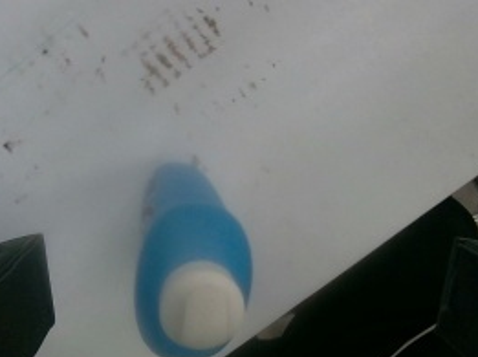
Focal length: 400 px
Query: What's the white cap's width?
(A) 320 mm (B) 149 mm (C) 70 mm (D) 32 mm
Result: D
